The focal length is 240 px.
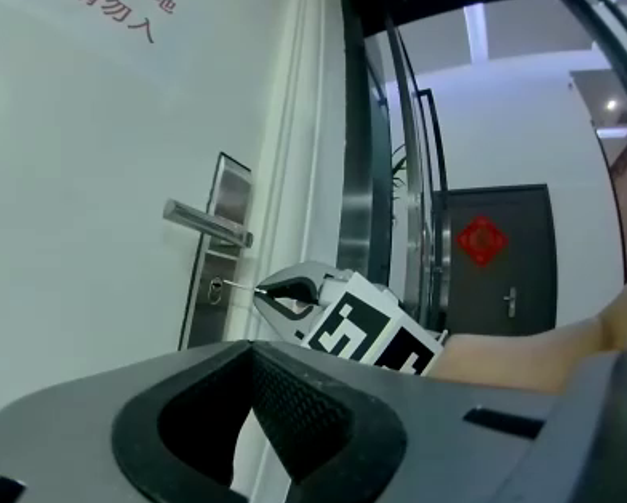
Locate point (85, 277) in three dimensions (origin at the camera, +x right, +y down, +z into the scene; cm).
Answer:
(-22.6, 3.4, 17.4)

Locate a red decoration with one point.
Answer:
[483, 242]

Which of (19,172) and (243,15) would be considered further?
(243,15)

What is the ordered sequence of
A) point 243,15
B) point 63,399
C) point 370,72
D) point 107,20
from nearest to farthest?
point 63,399 < point 107,20 < point 243,15 < point 370,72

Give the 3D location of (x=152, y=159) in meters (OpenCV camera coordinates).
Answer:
(-0.188, -0.111, 0.232)

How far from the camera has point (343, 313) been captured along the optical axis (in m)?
0.179

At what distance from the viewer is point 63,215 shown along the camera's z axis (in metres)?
0.151

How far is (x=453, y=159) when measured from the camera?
3.344 meters

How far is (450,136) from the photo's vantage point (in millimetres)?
3332

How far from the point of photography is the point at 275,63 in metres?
0.441

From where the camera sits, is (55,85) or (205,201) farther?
(205,201)

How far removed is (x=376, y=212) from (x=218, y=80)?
0.537 meters

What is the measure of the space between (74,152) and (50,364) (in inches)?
8.89

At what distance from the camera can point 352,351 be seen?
6.18 inches

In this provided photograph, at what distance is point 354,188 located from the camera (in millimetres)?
693

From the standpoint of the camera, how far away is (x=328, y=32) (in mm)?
685

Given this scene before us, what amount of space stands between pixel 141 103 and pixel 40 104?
12.0 cm

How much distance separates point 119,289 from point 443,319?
136.6 centimetres
